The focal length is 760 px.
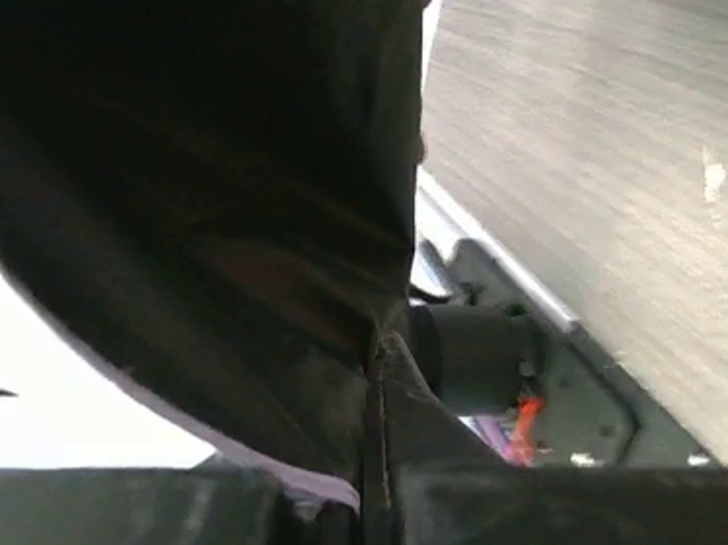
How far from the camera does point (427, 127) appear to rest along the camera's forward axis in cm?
58.6

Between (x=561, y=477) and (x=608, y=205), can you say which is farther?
(x=608, y=205)

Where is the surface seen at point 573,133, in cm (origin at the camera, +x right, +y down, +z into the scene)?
(11.2, -7.5, 40.5)

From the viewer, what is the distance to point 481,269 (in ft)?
1.576

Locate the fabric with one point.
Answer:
(203, 82)

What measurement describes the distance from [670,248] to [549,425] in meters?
0.120

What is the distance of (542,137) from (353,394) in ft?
1.162

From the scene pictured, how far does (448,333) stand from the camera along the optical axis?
1.317ft

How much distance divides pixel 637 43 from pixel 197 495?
372 mm

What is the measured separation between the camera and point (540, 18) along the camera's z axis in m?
0.439

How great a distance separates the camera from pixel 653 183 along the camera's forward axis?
347 millimetres

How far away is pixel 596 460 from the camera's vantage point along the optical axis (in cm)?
36.5

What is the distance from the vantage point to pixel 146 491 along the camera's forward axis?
0.112ft

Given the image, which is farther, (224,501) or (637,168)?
(637,168)

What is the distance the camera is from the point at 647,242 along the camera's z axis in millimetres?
349

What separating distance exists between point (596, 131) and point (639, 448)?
15.8 cm

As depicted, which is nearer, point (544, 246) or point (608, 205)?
point (608, 205)

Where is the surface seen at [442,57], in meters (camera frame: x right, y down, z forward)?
(0.059, -0.160, 0.561)
